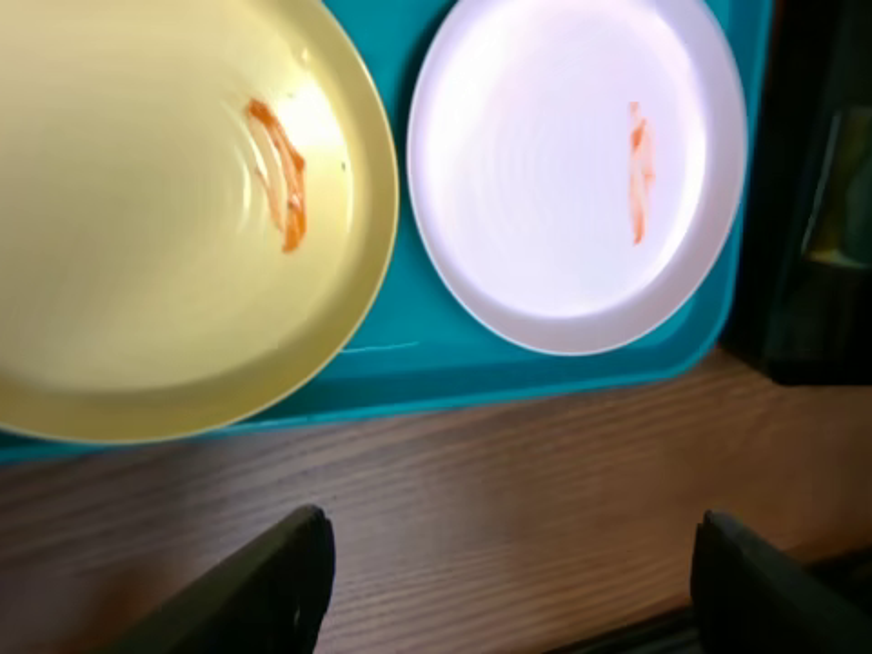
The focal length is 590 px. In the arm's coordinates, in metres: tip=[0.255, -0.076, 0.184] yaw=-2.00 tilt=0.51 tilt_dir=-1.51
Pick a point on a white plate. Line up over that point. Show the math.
White plate: pixel (564, 164)
Going straight down, the gripper lands at: (331, 326)
Offset right in the picture: about 0.116 m
Offset up in the picture: about 0.068 m
Picture right, in the arm's axes = (cos(yaw), sin(yaw)) = (cos(-2.00), sin(-2.00)) = (-0.416, -0.909)
Picture up, in the arm's axes = (-sin(yaw), cos(yaw)) = (0.909, -0.416)
Move = offset right * picture right + offset up * picture up = 0.116 * (-0.416, -0.909) + 0.068 * (0.909, -0.416) = (0.014, -0.134) m
Target = tip + move = (0.255, -0.076) + (0.014, -0.134) = (0.269, -0.210) m
Length of the move = sqrt(0.014^2 + (-0.134)^2) = 0.135 m
Already lined up (within 0.02 m)? 0.135 >= 0.02, so no
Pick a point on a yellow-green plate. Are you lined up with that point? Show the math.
Yellow-green plate: pixel (129, 217)
Going straight down, the gripper lands at: (331, 326)
Offset right in the picture: about -0.068 m
Offset up in the picture: about 0.045 m
Picture right, in the arm's axes = (cos(yaw), sin(yaw)) = (cos(-2.00), sin(-2.00)) = (-0.416, -0.909)
Picture up, in the arm's axes = (-sin(yaw), cos(yaw)) = (0.909, -0.416)
Move = offset right * picture right + offset up * picture up = -0.068 * (-0.416, -0.909) + 0.045 * (0.909, -0.416) = (0.069, 0.043) m
Target = tip + move = (0.255, -0.076) + (0.069, 0.043) = (0.324, -0.033) m
Length of the move = sqrt(0.069^2 + 0.043^2) = 0.081 m
Lined up (within 0.02 m)? 0.081 >= 0.02, so no
